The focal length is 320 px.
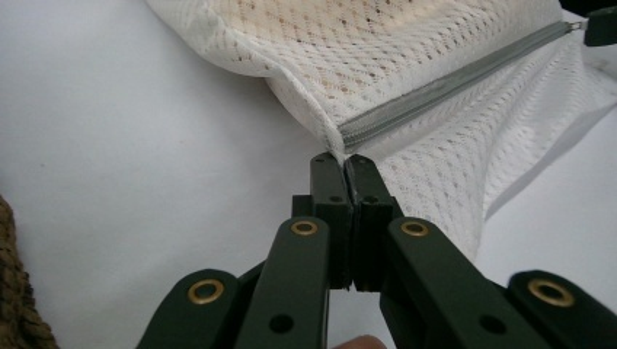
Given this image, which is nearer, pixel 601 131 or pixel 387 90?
pixel 387 90

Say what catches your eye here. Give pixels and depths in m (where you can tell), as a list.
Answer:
- mesh bag [408, 87]
- zipper [444, 86]: 0.165 m

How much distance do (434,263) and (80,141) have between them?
0.495ft

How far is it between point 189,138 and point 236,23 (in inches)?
2.32

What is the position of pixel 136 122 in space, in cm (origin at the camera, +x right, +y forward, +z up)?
(-8.3, 15.1, 2.5)

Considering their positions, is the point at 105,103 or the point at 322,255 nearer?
the point at 322,255

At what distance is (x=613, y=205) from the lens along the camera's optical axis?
0.536 feet

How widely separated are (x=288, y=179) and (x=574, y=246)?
0.135 m

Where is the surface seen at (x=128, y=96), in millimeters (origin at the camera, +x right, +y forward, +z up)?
(-92, 161, 40)

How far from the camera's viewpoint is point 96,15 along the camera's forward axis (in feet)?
0.663

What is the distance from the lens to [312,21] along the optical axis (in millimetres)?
161

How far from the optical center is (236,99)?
171 millimetres

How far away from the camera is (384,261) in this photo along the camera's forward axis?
0.258ft

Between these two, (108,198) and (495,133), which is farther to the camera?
(495,133)

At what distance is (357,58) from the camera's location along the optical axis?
0.504 ft

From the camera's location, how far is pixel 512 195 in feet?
0.520

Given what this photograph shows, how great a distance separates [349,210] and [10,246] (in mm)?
110

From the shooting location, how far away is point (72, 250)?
10.9 cm
